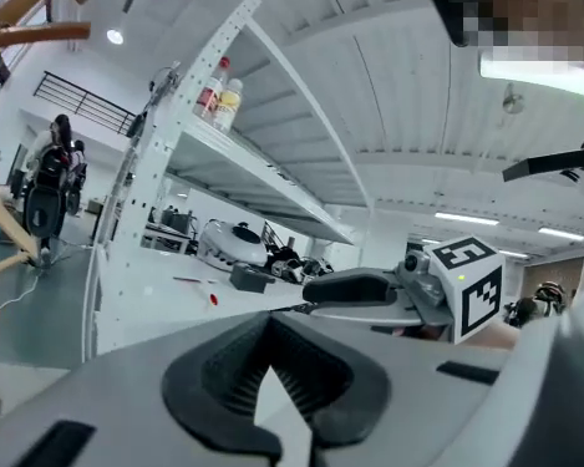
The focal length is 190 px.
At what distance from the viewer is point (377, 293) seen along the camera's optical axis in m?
0.204

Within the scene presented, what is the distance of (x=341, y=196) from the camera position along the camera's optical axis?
2.020m

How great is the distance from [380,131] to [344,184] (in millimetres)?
1366

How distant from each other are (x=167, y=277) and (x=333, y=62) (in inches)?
84.70

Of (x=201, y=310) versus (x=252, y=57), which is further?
(x=252, y=57)

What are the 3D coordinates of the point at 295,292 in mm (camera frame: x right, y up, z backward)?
(21, -283, -893)

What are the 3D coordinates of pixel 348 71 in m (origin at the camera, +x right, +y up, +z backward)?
(0.599, 1.587, -1.489)

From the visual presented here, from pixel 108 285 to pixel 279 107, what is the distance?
0.955m

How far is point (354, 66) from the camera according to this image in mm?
1413

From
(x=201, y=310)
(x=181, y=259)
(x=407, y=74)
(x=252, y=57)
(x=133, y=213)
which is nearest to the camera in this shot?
(x=133, y=213)

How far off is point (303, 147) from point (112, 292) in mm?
1214

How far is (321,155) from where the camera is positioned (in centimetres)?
121.2

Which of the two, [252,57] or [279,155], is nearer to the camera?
[252,57]

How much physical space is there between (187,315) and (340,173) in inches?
55.52

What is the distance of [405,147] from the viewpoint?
2.500 metres

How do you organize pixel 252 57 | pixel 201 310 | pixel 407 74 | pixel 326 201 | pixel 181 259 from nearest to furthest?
pixel 201 310, pixel 252 57, pixel 181 259, pixel 407 74, pixel 326 201

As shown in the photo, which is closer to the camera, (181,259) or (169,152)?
(169,152)

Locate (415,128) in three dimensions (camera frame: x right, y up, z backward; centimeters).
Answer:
(162.1, 131.5, -204.2)

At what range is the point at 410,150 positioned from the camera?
252.3 centimetres

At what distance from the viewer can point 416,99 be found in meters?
1.580

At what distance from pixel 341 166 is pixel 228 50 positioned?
1.026 meters

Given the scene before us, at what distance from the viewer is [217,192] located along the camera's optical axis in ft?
3.494

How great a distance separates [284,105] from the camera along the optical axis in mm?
787
